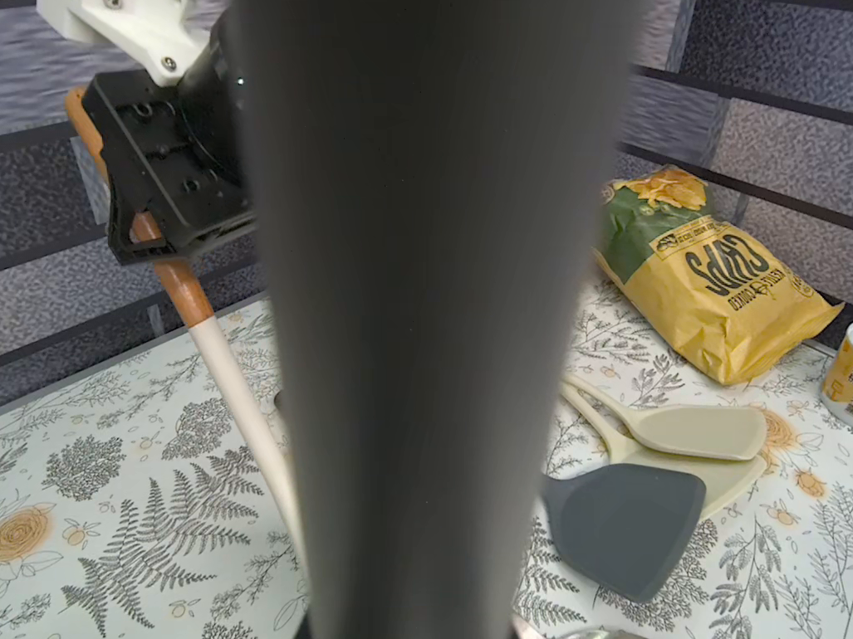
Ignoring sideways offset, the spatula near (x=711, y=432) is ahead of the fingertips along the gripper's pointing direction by twenty-eight centimetres.
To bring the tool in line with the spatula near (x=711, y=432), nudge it right.
